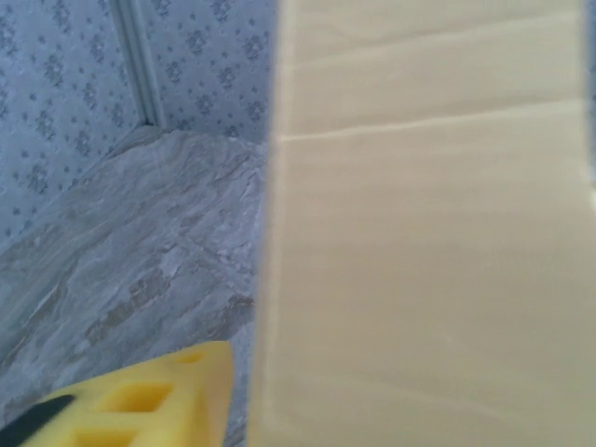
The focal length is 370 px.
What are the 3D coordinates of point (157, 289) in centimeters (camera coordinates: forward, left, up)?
(47.3, 18.8, -8.5)

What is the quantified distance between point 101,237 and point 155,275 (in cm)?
12.1

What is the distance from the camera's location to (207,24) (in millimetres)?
692

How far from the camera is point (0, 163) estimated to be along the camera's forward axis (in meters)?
0.509

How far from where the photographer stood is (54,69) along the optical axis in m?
0.575

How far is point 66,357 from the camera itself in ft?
1.308

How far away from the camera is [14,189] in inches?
21.07

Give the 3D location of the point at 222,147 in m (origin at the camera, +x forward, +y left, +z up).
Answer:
(0.737, 0.162, 0.154)

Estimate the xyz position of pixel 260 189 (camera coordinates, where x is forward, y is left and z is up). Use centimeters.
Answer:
(64.0, 7.4, 6.0)

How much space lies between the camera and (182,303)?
45.9 cm

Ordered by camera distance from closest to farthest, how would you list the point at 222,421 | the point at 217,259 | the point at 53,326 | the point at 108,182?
the point at 222,421
the point at 53,326
the point at 217,259
the point at 108,182

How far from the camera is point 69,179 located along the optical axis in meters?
0.636

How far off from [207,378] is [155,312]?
412 mm

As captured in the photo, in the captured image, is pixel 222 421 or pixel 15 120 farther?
pixel 15 120

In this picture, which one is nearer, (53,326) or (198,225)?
(53,326)

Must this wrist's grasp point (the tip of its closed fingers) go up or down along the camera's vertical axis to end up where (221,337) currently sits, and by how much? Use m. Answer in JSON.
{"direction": "down", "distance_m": 0.098}

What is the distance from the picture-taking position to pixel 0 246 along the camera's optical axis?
1.686 feet

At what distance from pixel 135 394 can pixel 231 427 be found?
330mm

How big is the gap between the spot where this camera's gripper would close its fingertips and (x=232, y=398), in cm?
32.6

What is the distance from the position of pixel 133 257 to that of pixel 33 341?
0.149m

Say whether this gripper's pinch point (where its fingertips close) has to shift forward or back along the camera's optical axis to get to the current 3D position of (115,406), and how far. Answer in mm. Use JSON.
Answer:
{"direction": "back", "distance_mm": 26}

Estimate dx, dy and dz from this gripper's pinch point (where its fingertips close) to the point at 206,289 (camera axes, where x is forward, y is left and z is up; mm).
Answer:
(384, 127, -50)

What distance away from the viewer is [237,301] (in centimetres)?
46.6

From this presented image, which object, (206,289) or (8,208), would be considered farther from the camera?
(8,208)

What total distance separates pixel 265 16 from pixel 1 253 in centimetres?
57.2

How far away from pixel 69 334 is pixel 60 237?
6.99 inches

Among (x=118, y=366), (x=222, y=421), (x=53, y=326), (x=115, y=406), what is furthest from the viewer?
(x=53, y=326)
